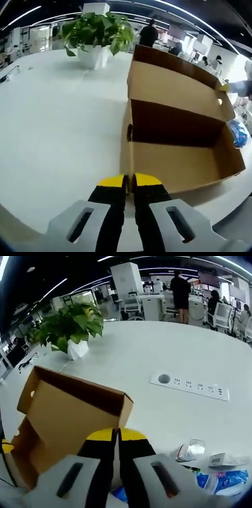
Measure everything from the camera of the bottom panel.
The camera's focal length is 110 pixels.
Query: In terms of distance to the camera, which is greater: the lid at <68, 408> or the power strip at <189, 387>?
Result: power strip
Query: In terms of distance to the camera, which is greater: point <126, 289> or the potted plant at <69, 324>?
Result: point <126, 289>
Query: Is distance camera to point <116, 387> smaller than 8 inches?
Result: no
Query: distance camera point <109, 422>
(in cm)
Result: 14.8
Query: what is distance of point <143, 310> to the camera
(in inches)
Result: 96.9
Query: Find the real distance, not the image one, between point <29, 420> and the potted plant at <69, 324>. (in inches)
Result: 16.1
